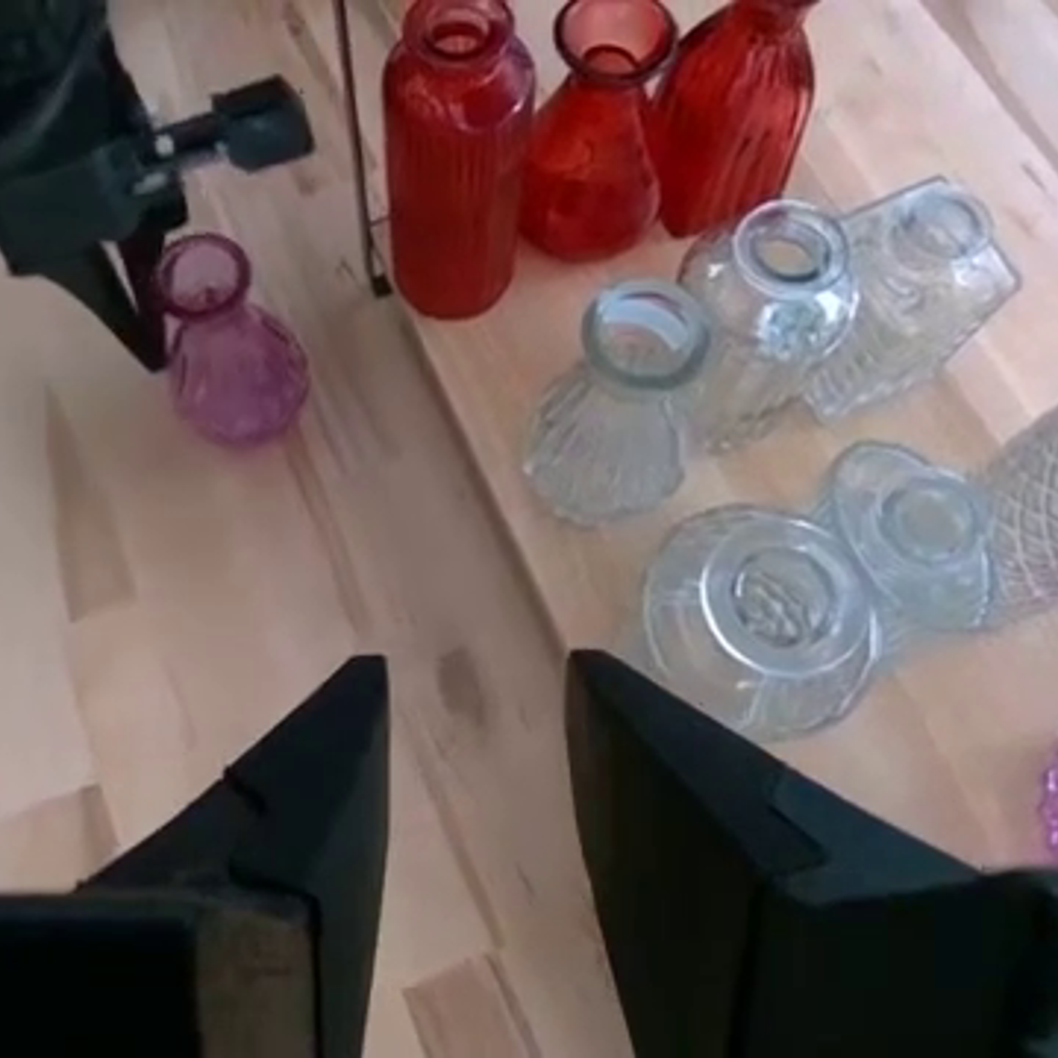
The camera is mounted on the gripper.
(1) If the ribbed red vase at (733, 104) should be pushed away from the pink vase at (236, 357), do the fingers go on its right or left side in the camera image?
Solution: left
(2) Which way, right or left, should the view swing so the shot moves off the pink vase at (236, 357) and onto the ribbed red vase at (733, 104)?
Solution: right
